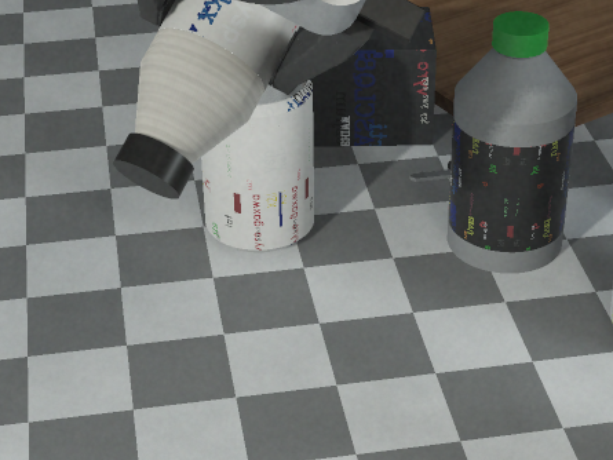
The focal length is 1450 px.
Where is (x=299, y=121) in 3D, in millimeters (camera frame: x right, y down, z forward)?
(-4, -61, 816)

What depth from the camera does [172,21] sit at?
0.586m

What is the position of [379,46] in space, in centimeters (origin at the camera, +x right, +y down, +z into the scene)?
(4.6, -11.7, 92.2)

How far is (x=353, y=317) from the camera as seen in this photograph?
2.648 ft

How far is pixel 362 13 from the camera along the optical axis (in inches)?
19.84

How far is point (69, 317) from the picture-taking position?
2.659ft

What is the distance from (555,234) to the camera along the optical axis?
838mm

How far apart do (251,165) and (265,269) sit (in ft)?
0.214

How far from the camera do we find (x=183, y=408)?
74.7 cm

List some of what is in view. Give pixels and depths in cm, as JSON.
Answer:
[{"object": "bottle", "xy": [511, 152], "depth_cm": 79.3}]

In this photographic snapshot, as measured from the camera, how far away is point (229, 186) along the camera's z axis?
831 mm

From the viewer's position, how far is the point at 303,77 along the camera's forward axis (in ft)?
1.883
